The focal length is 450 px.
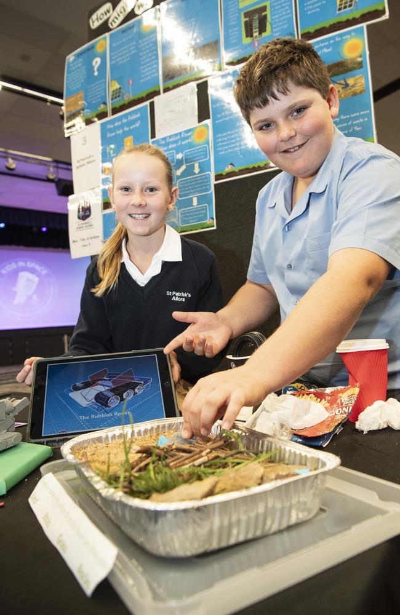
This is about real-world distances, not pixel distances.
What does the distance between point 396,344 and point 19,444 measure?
0.85m

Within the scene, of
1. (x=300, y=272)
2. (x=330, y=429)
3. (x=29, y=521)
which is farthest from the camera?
(x=300, y=272)

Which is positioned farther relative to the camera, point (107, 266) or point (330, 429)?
point (107, 266)

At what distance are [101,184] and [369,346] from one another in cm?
177

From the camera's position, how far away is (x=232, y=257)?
73.1 inches

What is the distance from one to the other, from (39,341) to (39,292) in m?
0.96

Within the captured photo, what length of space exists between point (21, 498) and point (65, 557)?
0.22 metres

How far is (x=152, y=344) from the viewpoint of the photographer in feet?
4.91

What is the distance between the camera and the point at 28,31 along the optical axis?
3.29 metres

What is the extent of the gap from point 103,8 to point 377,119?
9.77ft

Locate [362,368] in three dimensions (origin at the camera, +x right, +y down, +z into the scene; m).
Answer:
(0.33, 0.12, 0.90)

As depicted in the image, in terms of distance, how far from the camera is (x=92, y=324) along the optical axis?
152cm

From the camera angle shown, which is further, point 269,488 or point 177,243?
point 177,243

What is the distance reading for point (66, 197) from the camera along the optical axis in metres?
7.75

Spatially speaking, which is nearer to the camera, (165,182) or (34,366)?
(34,366)

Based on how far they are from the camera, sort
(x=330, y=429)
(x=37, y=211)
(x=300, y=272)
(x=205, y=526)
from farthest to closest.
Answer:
(x=37, y=211), (x=300, y=272), (x=330, y=429), (x=205, y=526)

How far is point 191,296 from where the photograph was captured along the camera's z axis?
1.50m

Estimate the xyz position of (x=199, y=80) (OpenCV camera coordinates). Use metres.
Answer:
(0.00, -0.96, 1.90)

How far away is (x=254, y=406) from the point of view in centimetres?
103

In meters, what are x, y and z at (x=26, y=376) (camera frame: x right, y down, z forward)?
(-0.41, 0.16, 1.06)

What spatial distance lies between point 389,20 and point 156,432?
326cm

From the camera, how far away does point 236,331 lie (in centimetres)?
117

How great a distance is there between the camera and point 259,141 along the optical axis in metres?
1.08
